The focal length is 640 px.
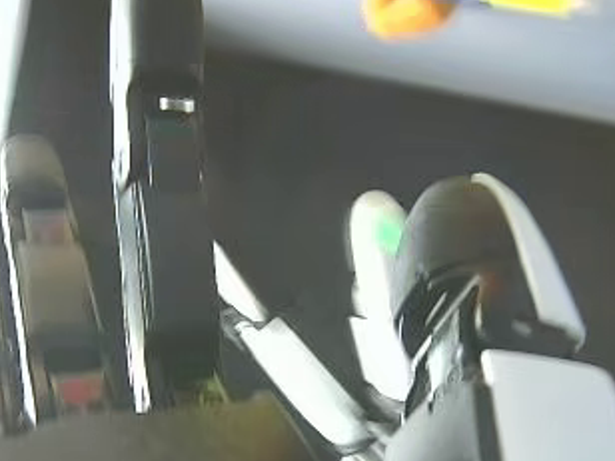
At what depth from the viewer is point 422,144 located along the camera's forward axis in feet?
2.502

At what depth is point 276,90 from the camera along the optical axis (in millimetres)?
788

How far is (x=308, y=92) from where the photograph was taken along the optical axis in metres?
0.782

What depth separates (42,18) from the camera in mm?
512

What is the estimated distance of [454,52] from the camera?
564 mm

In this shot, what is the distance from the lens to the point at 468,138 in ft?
2.494

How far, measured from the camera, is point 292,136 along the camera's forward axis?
0.788m
